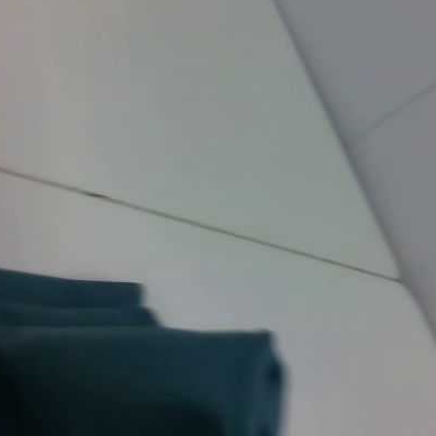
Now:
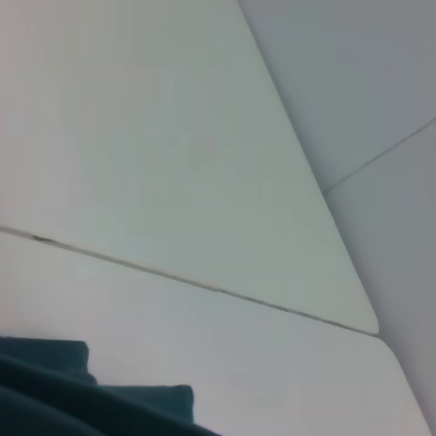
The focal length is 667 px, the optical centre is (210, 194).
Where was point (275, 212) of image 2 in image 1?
[299, 166]
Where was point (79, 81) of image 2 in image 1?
[115, 47]
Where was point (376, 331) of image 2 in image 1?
[397, 276]
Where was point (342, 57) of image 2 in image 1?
[359, 12]
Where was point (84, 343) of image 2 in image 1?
[140, 284]
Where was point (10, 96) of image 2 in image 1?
[57, 64]
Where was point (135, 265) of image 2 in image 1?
[177, 217]
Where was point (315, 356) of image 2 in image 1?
[342, 298]
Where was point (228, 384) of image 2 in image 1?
[266, 323]
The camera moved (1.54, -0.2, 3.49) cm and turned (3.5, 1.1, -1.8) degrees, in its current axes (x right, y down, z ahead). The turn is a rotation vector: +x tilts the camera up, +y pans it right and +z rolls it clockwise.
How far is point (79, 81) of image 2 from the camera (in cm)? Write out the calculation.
Same point in image 1: (115, 47)
Lens distortion: small
Without the rotation = (115, 47) rotated by (-3.5, -1.1, 1.8) degrees = (107, 86)
Shift in x = 107 − 79 = 28 px
Pixels from centre = 107 − 210 = -103 px
Depth = (focal length × move right − pixels from centre × move ahead) / shift = (667 × 1.54 − (-103) × 3.49) / 28 = (1027.18 − (-359.47)) / 28 = 1386.65 / 28 = 49.5 cm
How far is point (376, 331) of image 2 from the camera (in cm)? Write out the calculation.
Same point in image 1: (397, 276)
Lens distortion: small
Without the rotation = (397, 276) rotated by (-3.5, -1.1, 1.8) degrees = (382, 323)
Shift in y = 323 − 331 = -8 px, too small to triangulate
Estimated depth ≈ 71.2 cm
